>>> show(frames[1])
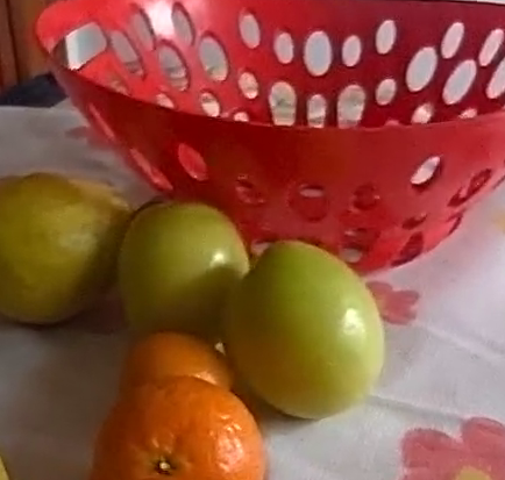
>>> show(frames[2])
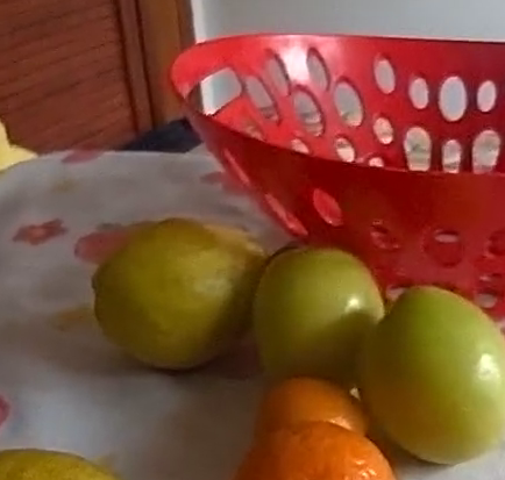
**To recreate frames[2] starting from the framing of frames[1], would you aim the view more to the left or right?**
left

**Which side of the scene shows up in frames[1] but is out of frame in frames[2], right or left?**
right

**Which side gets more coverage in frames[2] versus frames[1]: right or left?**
left

